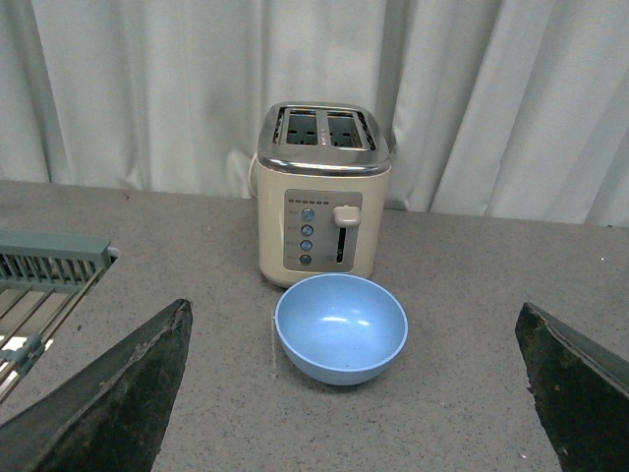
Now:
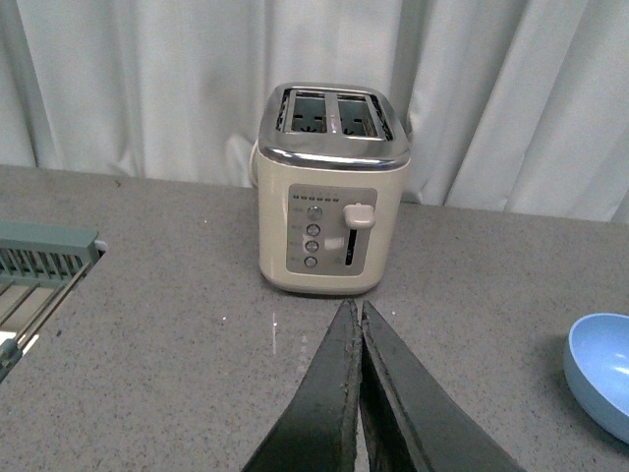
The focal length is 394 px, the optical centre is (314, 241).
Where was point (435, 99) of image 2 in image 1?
[416, 115]
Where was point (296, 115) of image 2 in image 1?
[290, 130]
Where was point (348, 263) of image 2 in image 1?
[339, 260]
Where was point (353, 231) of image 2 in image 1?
[342, 230]
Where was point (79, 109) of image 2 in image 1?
[91, 129]
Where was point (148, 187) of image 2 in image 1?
[155, 199]
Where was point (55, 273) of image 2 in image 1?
[70, 279]
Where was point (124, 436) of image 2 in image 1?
hidden
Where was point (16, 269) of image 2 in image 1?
[34, 276]
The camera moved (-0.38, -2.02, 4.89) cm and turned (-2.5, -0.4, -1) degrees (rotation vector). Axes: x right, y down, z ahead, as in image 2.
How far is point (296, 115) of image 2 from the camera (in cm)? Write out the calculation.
Same point in image 1: (290, 130)
Lens distortion: small
With the camera's turn undone = (290, 130) rotated by (2.5, 0.4, 1) degrees = (295, 111)
Parallax in y = 111 − 115 = -4 px, too small to triangulate
Estimated depth ≈ 49.3 cm
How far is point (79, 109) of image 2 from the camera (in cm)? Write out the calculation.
Same point in image 1: (91, 129)
Lens distortion: small
With the camera's turn undone = (91, 129) rotated by (2.5, 0.4, 1) degrees = (94, 107)
Parallax in x = 94 − 79 = 15 px
Pixels from centre = 94 − 314 = -220 px
Depth = (focal length × move right − pixels from centre × move ahead) ÷ parallax = (394 × (-0.38) − (-220) × 4.89) ÷ 15 = (-149.72 − (-1075.8)) ÷ 15 = 926.08 ÷ 15 = 61.7 cm
